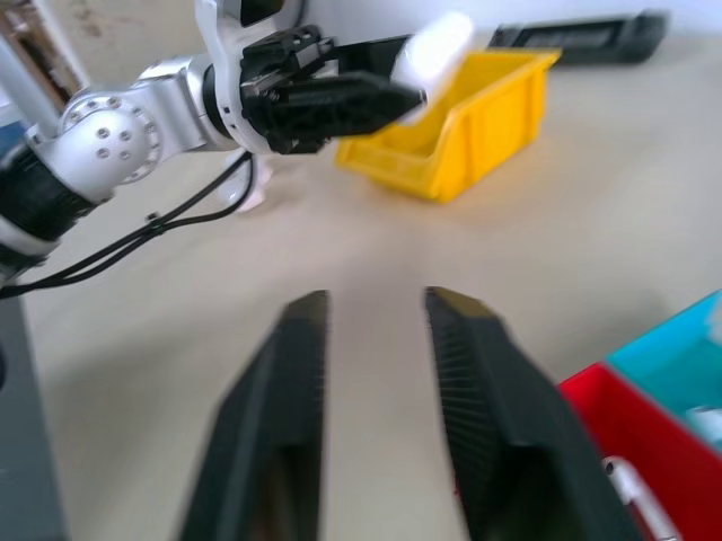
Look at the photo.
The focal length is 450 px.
1. What depth would a depth sensor at the camera report for the bin near column 474, row 135?
(A) 157 cm (B) 75 cm (C) 36 cm (D) 17 cm
C
2. Does the gap between the lens and pixel column 131, row 88 exceed 19 cm?
(A) Yes (B) No
A
3. Work out whether pixel column 633, row 387 or pixel column 660, row 295 is the more distant one.
(A) pixel column 660, row 295 (B) pixel column 633, row 387
A
4. If I'm looking through this camera, how far away is pixel column 460, row 219?
(A) 36 cm (B) 24 cm
A
5. From this vantage point, how far off is pixel column 273, row 175?
(A) 50 cm (B) 71 cm
A
6. Seen from the camera, which is farther off, pixel column 587, row 396 or pixel column 436, row 296?
(A) pixel column 587, row 396 (B) pixel column 436, row 296
A
